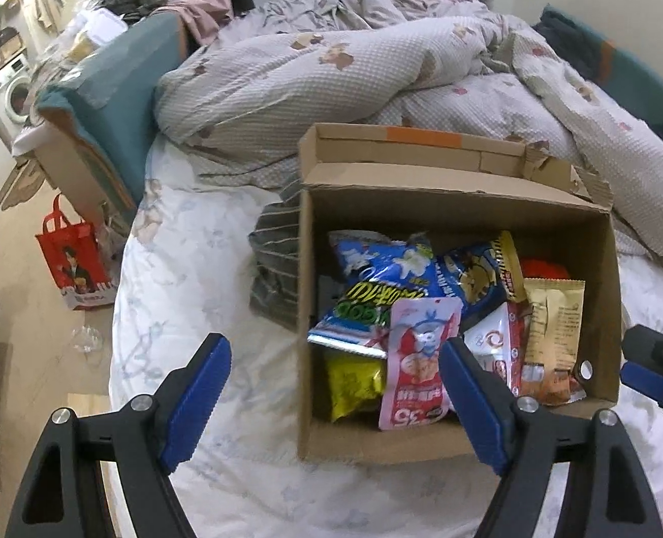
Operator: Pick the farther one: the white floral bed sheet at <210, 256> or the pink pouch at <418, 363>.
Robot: the white floral bed sheet
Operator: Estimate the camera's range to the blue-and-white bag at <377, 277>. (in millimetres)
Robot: 216 mm
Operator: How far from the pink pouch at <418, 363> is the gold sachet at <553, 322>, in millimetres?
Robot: 120 mm
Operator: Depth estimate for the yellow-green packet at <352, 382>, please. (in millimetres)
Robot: 230 mm
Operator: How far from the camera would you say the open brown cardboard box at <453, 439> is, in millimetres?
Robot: 198 mm
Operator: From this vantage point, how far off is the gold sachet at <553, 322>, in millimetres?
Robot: 207 mm
